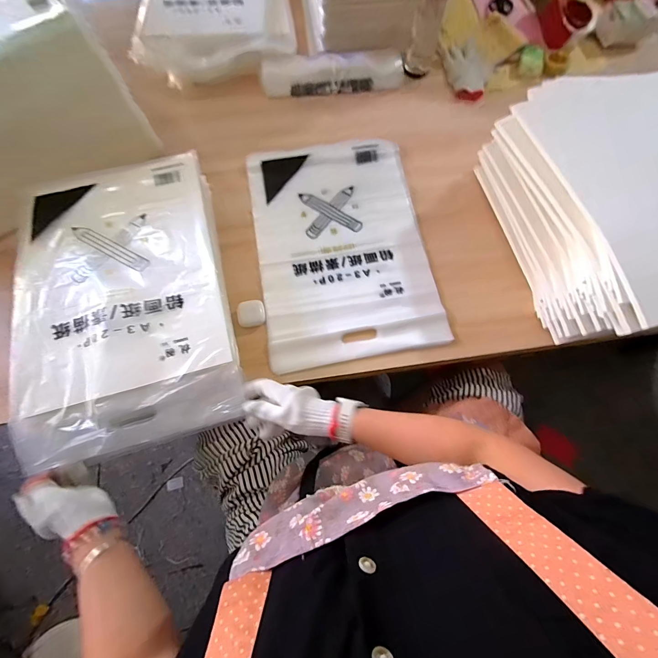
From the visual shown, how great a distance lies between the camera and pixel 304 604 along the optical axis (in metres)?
0.205

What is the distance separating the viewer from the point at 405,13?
753 millimetres

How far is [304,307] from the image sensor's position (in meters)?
0.621

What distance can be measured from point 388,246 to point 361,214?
97 mm

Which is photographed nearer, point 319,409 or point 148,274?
point 319,409

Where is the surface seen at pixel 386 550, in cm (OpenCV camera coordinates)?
(3.9, 15.2, 22.4)

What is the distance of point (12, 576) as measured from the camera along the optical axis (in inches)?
51.30

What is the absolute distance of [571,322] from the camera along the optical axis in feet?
1.778

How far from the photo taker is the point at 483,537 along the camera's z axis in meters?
0.213

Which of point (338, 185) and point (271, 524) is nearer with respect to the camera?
point (271, 524)

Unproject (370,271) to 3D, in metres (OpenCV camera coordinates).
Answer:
(0.082, -0.113, 0.646)

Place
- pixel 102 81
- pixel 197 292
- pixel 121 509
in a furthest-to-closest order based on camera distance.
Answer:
pixel 121 509 > pixel 102 81 > pixel 197 292

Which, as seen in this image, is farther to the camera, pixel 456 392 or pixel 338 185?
pixel 338 185

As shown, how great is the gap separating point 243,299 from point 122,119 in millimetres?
439

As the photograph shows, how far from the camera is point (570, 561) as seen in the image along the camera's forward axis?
0.594 ft

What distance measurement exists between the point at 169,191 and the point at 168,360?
320 mm

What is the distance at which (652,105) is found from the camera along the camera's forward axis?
22.77 inches

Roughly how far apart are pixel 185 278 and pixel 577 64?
114.6 cm

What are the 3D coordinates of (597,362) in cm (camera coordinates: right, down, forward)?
(115.7, 14.3, 141.2)

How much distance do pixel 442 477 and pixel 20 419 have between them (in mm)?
557

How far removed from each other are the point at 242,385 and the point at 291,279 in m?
0.242

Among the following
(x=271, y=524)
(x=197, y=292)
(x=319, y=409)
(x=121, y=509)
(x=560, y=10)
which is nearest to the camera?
(x=271, y=524)

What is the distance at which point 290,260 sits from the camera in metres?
0.649
